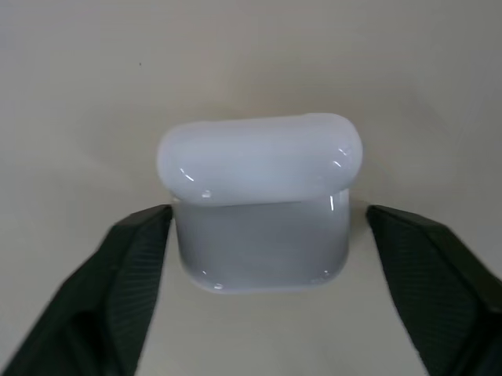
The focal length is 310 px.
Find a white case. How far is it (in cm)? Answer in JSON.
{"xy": [260, 204], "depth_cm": 8.1}
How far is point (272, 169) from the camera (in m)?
0.070
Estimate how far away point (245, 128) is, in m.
0.073
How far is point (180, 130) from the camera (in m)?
0.078
